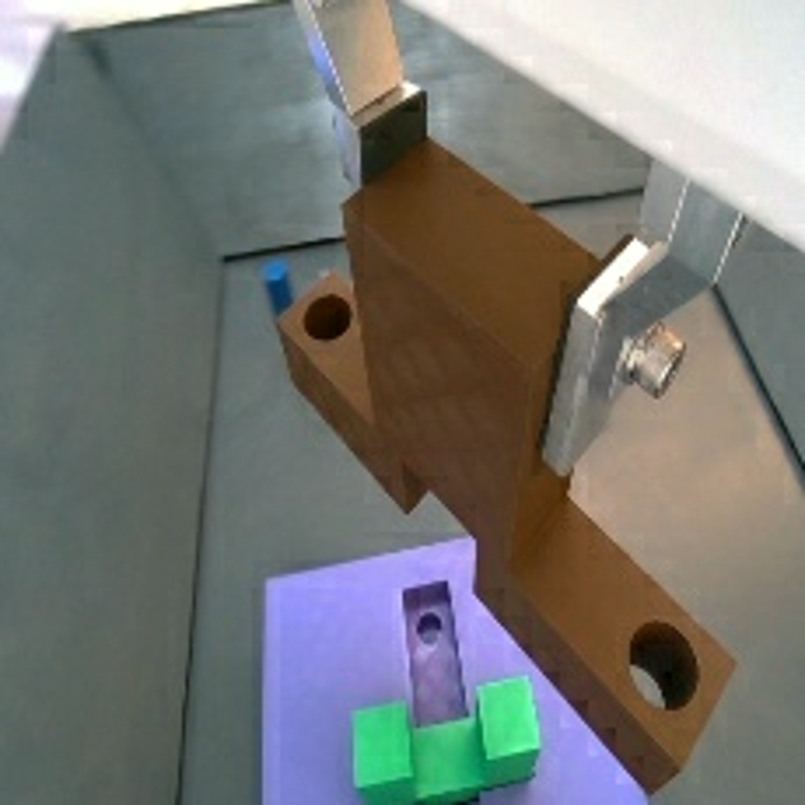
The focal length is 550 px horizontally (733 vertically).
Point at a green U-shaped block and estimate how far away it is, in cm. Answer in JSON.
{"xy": [400, 764], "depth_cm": 29.0}
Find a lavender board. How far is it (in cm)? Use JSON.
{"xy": [334, 635], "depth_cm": 38.1}
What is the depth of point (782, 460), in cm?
49.6
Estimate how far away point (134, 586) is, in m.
0.414
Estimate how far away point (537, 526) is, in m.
0.186
